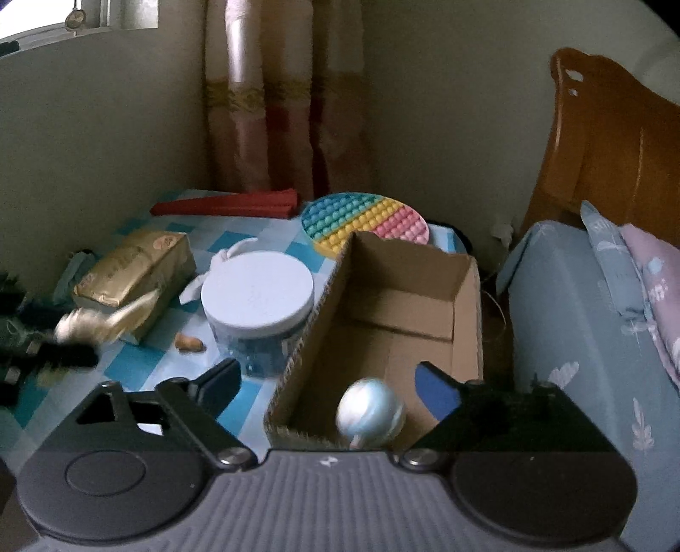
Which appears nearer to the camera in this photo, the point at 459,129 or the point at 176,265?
the point at 176,265

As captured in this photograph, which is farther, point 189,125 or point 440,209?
point 440,209

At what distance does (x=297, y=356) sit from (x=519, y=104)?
3.518 feet

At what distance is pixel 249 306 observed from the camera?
24.0cm

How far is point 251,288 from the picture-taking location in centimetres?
25.5

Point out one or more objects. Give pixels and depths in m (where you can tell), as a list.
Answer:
- rainbow bubble mat (366, 223)
- pale blue round plush (369, 411): 0.186 m
- open cardboard box (465, 297)
- red folded strip (230, 203): 0.487 m
- gold-wrapped block (131, 272): 0.278 m
- pale lid (256, 293): 0.251 m

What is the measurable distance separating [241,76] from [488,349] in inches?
39.28

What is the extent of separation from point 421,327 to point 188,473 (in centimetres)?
29.2

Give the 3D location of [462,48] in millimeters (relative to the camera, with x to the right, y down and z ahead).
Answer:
(420, -780, 724)

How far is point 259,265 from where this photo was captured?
0.909 ft

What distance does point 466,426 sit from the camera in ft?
0.234

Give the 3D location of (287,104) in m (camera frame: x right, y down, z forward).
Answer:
(-0.090, -0.384, 0.566)

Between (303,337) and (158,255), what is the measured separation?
0.194 meters

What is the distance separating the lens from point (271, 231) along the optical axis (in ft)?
1.487

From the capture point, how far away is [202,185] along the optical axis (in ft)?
2.247

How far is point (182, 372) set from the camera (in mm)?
266

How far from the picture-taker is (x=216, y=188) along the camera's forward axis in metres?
0.714

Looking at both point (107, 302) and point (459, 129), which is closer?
point (107, 302)
